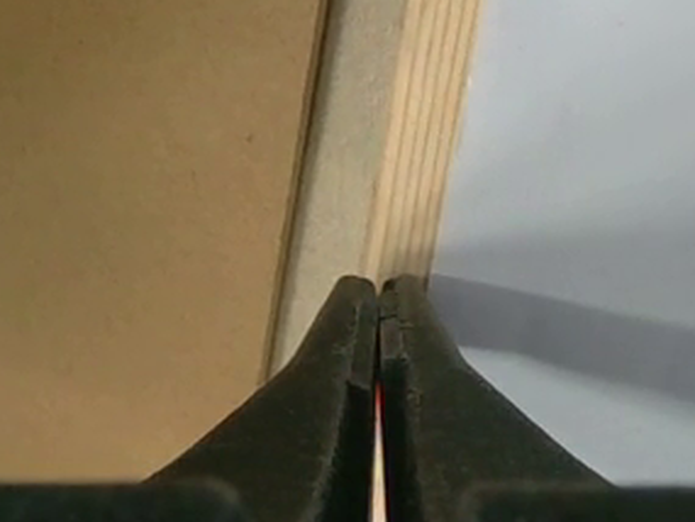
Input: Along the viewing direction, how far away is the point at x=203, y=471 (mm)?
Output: 82 mm
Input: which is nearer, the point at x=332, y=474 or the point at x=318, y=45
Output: the point at x=332, y=474
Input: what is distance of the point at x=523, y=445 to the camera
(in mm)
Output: 87 mm
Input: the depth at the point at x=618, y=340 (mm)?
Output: 159 mm
